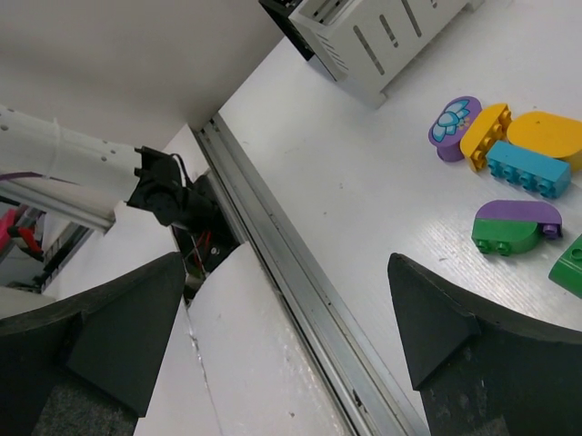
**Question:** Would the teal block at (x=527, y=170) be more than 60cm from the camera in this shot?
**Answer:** No.

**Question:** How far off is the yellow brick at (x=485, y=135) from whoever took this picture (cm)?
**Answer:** Roughly 33.9cm.

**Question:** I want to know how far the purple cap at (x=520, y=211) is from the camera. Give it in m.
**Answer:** Roughly 0.293m.

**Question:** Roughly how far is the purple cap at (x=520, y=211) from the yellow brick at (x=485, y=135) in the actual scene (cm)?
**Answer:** Roughly 8.6cm.

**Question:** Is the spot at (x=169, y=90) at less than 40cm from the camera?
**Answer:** No.

